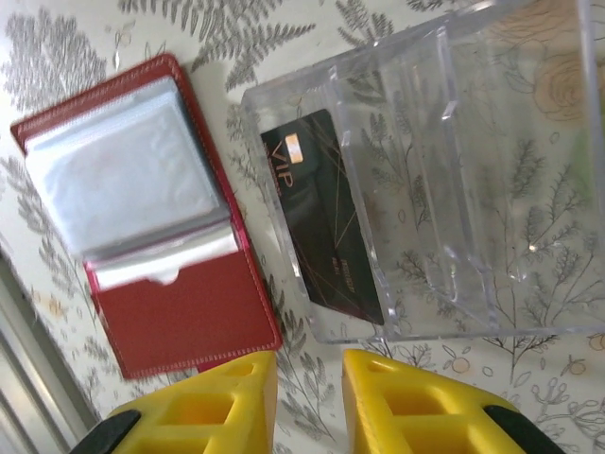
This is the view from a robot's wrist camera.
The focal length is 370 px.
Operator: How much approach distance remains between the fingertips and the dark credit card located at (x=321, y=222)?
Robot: 7 centimetres.
